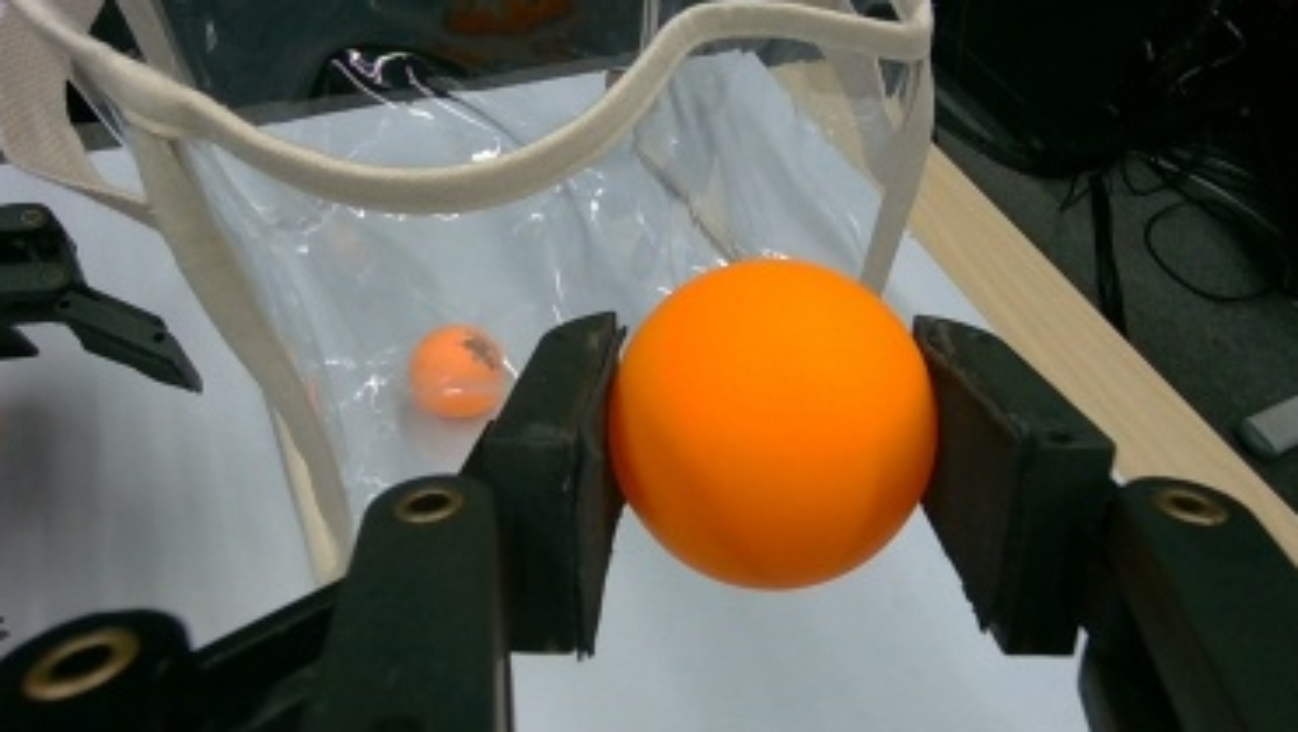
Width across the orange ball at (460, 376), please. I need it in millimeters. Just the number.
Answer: 37
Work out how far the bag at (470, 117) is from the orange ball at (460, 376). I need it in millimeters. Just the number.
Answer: 200
